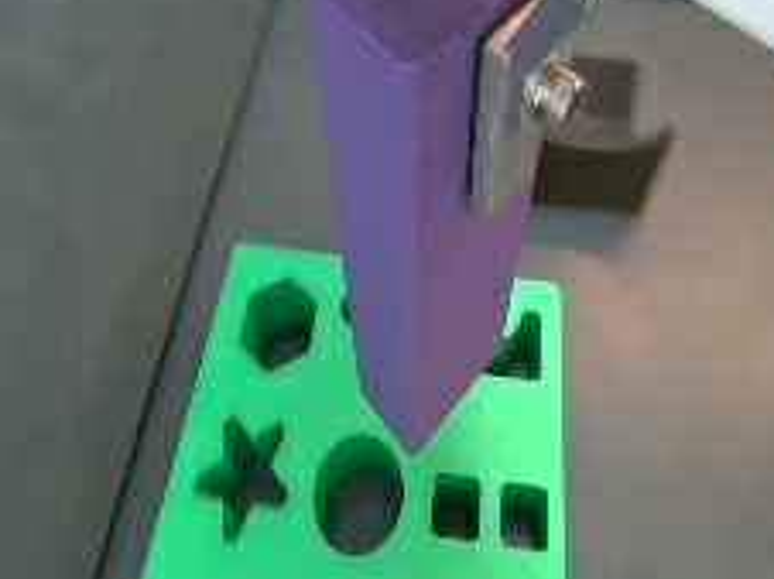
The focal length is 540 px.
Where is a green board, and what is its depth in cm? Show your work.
Position in the image: (296, 539)
Edge pixels: (176, 467), (559, 467)
Size in pixels = 559 − 176 = 383 px
Physical size ≈ 22.6 cm
Distance from the camera = focal length × physical size / size in pixels = 540 × 22.6 / 383 = 31.9 cm
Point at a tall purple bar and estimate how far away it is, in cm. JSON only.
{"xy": [429, 275], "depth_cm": 16.3}
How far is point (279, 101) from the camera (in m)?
0.508
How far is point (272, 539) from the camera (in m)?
0.298
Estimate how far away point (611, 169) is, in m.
0.420
